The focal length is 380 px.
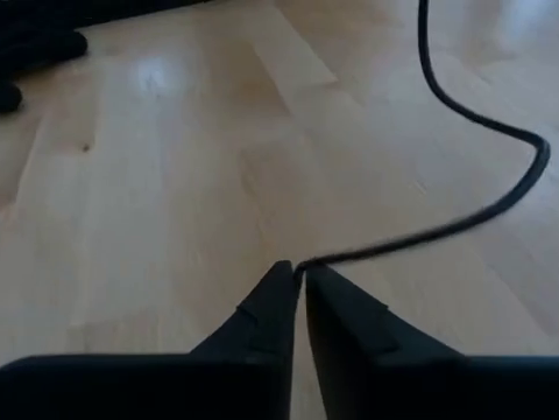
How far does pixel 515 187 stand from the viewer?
187 mm

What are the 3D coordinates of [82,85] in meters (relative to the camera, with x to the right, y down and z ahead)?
(-0.162, -0.102, 0.302)

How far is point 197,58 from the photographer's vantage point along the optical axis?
1.037ft

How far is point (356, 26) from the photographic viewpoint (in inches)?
13.16

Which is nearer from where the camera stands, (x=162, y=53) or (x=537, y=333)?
(x=537, y=333)

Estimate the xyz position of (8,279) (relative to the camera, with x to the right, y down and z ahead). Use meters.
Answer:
(-0.127, 0.032, 0.171)

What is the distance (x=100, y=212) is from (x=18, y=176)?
75 millimetres

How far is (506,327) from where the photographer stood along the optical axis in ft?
0.46

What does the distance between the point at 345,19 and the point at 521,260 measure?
273mm

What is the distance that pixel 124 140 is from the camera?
0.24 m

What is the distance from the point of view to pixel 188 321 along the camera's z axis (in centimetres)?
14.9

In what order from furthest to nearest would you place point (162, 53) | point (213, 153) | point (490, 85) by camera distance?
point (162, 53) > point (490, 85) > point (213, 153)

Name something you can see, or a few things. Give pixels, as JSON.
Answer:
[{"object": "cord", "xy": [496, 209]}]

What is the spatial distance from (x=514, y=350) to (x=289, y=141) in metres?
0.15

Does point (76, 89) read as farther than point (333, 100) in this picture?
Yes

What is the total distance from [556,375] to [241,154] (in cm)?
19.7

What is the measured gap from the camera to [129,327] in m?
0.15

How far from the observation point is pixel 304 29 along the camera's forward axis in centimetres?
33.8
